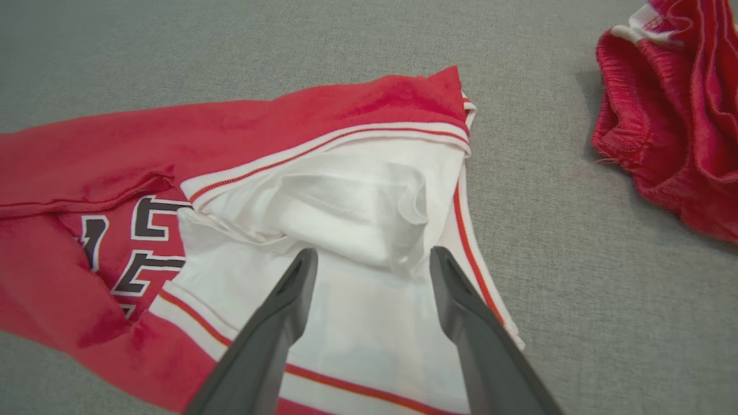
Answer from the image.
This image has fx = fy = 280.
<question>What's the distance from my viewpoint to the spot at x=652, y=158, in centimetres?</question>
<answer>14.3 cm.</answer>
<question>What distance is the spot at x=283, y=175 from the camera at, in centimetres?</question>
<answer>13.1 cm.</answer>
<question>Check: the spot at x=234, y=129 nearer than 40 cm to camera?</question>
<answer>Yes.</answer>
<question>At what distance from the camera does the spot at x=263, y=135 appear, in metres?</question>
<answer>0.169 m.</answer>
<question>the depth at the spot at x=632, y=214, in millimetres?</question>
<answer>150 mm.</answer>
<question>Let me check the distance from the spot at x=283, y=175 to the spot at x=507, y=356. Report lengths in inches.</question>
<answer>4.4 in.</answer>
